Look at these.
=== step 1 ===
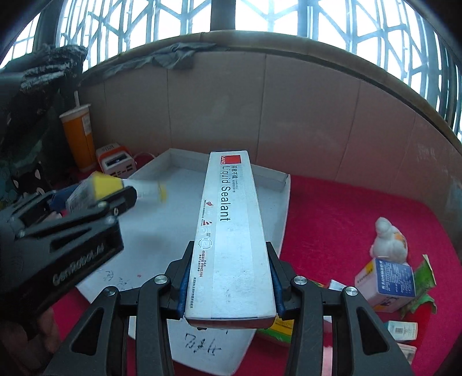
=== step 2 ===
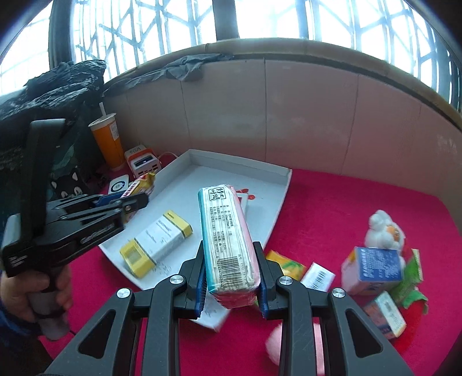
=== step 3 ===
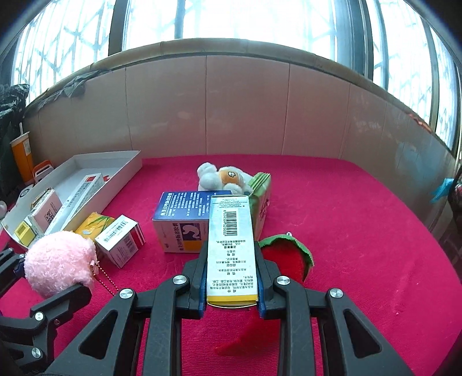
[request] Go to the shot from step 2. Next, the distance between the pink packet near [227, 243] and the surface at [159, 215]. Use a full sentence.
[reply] A string stretched from the pink packet near [227, 243] to the surface at [159, 215] would measure 26.3 cm.
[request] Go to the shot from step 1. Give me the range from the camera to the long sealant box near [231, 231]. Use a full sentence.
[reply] Measured from the camera, the long sealant box near [231, 231] is 10.8 cm away.
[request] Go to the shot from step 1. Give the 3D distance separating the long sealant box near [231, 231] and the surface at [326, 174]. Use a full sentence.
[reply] The surface at [326, 174] lies at a distance from the long sealant box near [231, 231] of about 35.0 cm.
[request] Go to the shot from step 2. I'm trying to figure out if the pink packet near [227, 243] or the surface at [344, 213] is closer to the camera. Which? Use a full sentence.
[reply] Weighing the pink packet near [227, 243] against the surface at [344, 213] for camera distance, the nearer is the pink packet near [227, 243].
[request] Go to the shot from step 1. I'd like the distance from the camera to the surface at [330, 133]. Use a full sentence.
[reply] Seen from the camera, the surface at [330, 133] lies at a depth of 30.7 cm.
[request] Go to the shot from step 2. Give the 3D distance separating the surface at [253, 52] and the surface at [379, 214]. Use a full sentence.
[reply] The direct distance between the surface at [253, 52] and the surface at [379, 214] works out to 39.2 cm.
